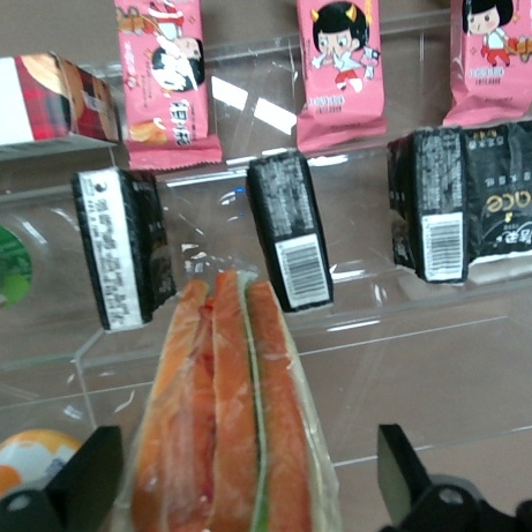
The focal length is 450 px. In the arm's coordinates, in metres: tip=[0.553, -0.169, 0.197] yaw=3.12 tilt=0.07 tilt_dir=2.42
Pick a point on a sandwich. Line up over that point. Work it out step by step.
Sandwich: pixel (225, 417)
Spot straight below the gripper: (254, 430)
Offset right in the image ≈ -0.008 m
Offset up in the image ≈ 0.014 m
Image right, in the arm's axes = (cos(yaw), sin(yaw)) = (cos(3.12), sin(3.12)) = (-1.000, 0.022)
Image up, in the arm's axes = (-sin(yaw), cos(yaw)) = (-0.022, -1.000)
Move = offset right · image right + offset up · image up = -0.008 · (-1.000, 0.022) + 0.014 · (-0.022, -1.000) = (0.008, -0.014) m
Target = tip + move = (0.553, -0.169) + (0.008, -0.014) = (0.561, -0.183) m
Distance to move = √(0.008² + (-0.014)²) = 0.016 m
Already lined up (within 0.02 m)? 0.016 < 0.02, so yes
